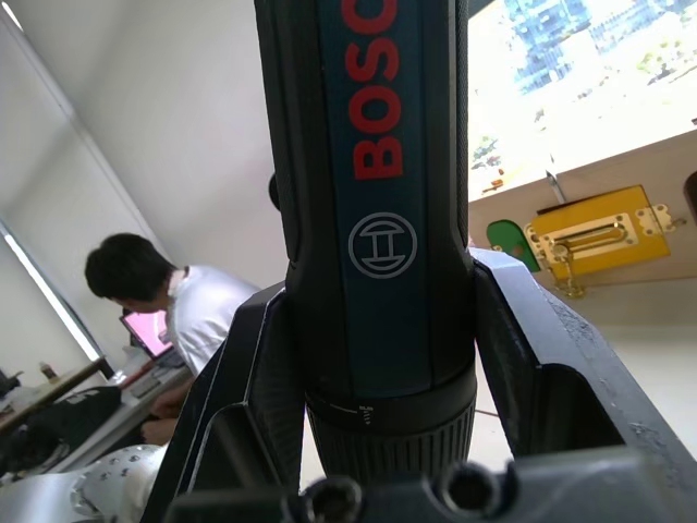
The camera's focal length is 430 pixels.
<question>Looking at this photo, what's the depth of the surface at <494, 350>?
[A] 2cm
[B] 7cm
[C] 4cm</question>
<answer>[B] 7cm</answer>
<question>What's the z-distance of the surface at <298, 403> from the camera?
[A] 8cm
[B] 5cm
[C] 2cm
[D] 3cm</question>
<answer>[A] 8cm</answer>
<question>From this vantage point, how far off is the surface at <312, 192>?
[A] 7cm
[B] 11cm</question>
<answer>[A] 7cm</answer>
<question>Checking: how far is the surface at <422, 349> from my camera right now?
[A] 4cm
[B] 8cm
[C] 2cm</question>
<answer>[B] 8cm</answer>
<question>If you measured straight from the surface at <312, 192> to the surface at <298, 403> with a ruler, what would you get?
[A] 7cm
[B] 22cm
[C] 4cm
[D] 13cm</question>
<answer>[C] 4cm</answer>
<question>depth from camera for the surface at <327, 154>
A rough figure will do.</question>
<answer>6cm</answer>
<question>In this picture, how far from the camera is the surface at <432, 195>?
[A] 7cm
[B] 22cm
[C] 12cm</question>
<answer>[A] 7cm</answer>
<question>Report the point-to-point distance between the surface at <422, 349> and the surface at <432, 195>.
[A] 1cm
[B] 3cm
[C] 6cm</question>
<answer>[B] 3cm</answer>
